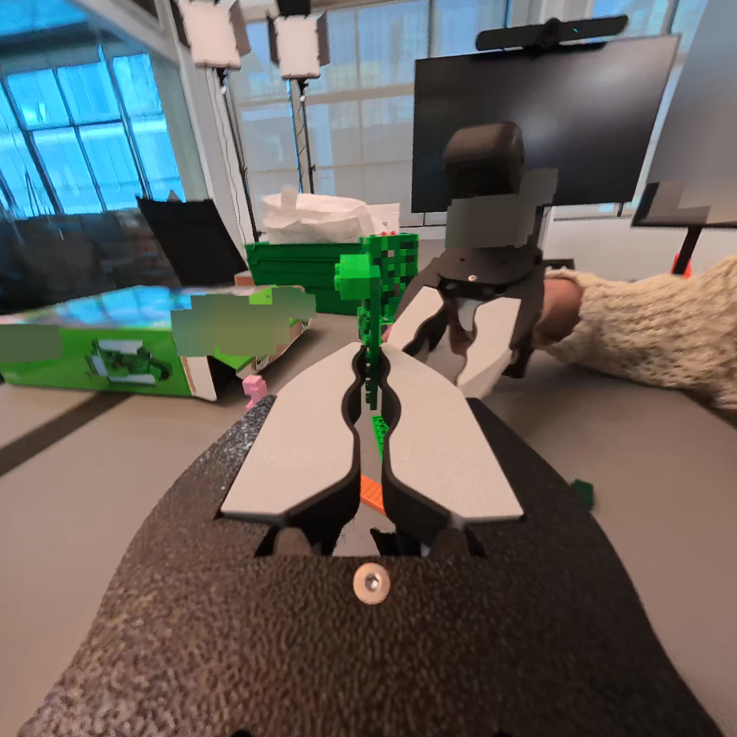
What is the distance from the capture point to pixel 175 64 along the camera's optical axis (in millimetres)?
3204

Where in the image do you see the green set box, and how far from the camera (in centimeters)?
[91,351], 32.5 centimeters

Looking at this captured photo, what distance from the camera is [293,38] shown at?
5.142 ft

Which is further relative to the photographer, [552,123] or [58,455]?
[552,123]

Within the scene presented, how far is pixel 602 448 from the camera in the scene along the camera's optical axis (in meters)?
0.234

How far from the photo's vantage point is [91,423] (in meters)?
0.295

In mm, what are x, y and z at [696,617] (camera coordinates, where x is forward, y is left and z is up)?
(136, -144, -109)

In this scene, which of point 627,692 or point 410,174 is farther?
point 410,174

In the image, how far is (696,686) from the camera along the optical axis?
116 mm

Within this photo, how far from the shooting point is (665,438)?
24.0 cm

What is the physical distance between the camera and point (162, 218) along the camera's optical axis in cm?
114.2

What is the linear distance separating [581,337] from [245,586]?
339 mm

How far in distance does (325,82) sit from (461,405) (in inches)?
179.80

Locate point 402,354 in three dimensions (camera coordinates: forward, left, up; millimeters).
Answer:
(117, -13, 5)

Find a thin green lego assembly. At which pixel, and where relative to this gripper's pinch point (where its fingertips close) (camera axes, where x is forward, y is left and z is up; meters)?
(369, 315), offset (-0.029, 0.000, 0.010)

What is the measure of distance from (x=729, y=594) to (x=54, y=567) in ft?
1.121

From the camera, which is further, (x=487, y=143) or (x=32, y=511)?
(x=32, y=511)

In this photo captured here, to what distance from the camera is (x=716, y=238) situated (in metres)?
2.860

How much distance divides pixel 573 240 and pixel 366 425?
4112 millimetres
